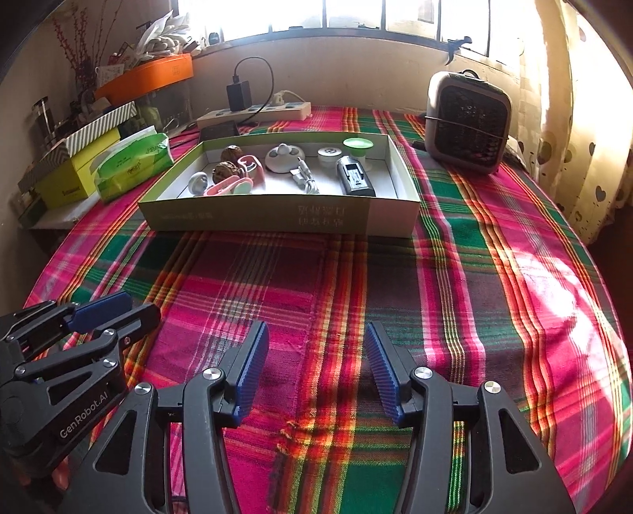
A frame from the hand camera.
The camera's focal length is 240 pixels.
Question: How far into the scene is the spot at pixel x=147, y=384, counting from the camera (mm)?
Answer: 63 millimeters

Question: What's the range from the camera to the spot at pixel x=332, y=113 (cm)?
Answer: 44.9 centimeters

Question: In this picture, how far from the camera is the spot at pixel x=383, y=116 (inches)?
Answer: 17.5 inches

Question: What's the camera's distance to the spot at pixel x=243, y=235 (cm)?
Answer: 19.0 centimeters

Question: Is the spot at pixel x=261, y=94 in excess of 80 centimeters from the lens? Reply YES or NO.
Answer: NO

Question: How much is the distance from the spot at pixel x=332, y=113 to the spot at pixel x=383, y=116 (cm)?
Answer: 11.0 centimeters

